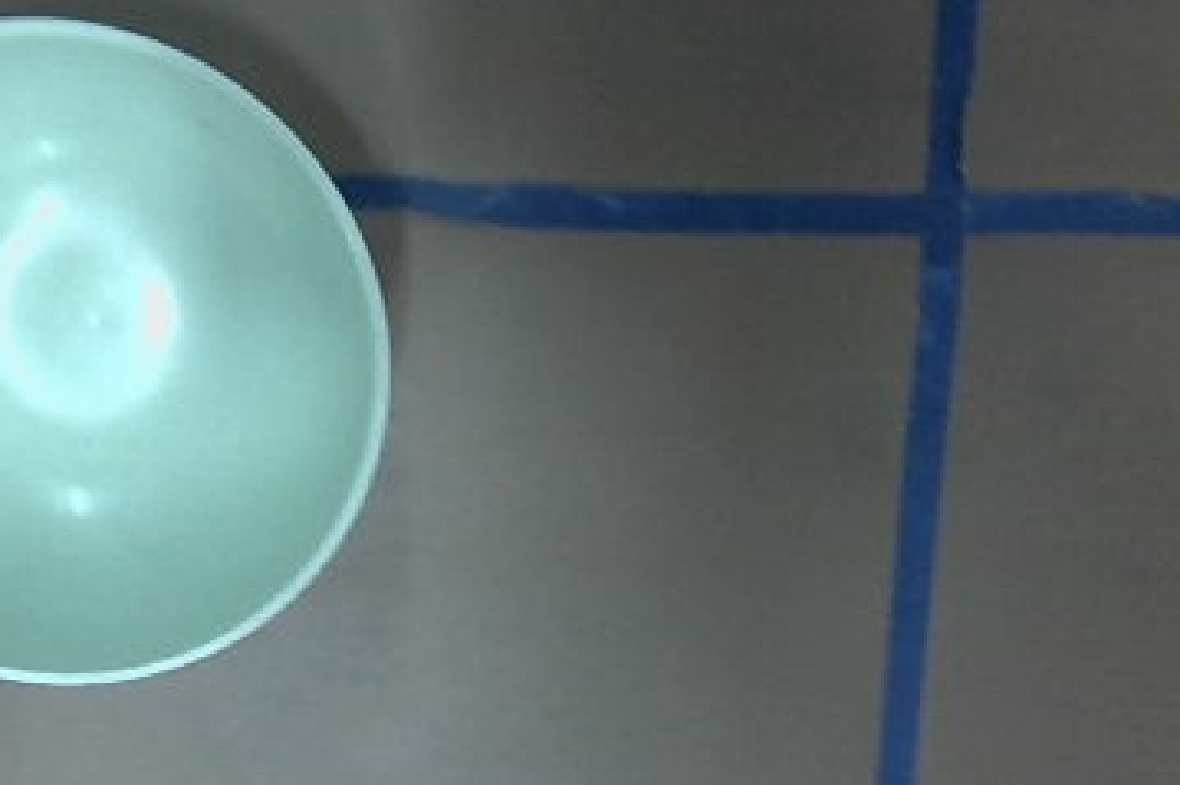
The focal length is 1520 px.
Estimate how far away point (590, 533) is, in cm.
37.5
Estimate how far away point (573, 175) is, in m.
0.357
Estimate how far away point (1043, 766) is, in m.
0.391
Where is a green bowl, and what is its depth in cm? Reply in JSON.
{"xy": [54, 313], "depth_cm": 35.2}
